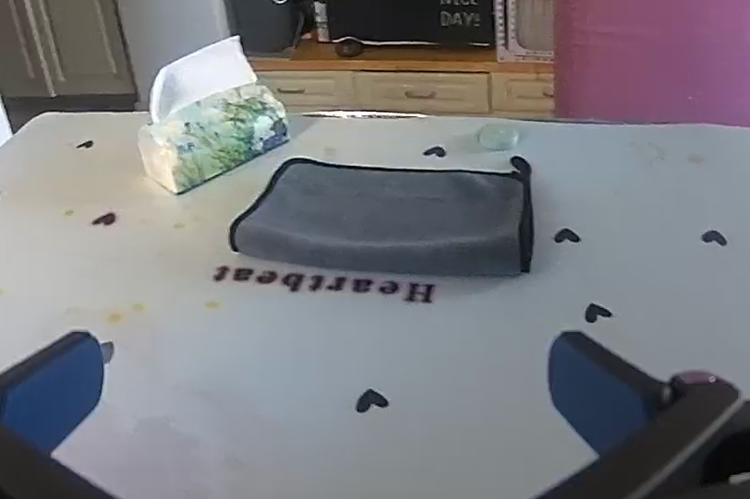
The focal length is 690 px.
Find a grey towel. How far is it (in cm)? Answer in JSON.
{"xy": [329, 217], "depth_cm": 72.8}
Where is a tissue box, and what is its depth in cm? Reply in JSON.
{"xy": [226, 129], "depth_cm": 84.0}
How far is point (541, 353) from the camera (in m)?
0.540
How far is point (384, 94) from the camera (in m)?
2.478
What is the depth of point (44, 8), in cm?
271.7
